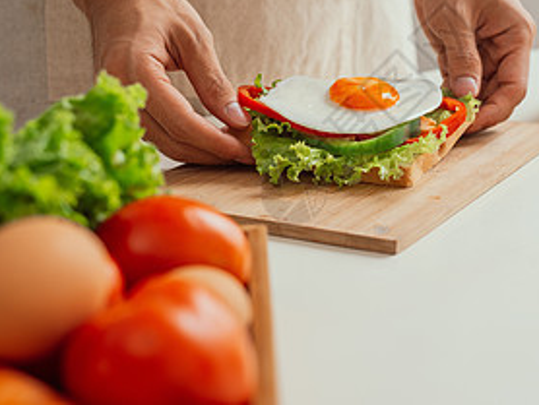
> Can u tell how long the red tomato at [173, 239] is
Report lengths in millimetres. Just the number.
59
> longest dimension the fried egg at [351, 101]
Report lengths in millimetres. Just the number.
110
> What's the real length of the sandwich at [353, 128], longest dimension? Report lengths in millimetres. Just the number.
129
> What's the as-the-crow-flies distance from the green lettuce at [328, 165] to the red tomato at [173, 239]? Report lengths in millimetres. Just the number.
265
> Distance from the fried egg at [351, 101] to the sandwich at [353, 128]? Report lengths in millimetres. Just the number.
23
